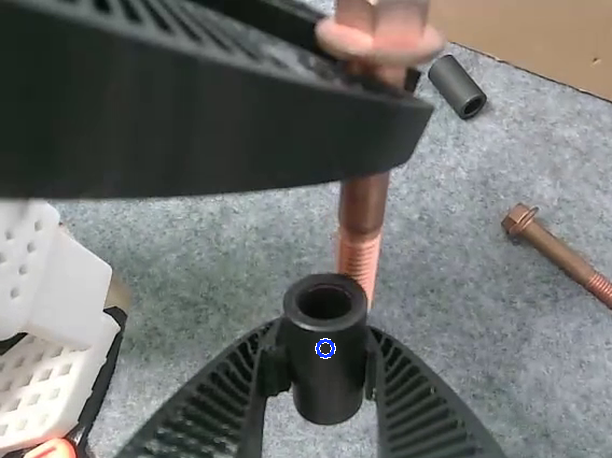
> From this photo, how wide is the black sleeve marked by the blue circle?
Just about 2.2 centimeters.
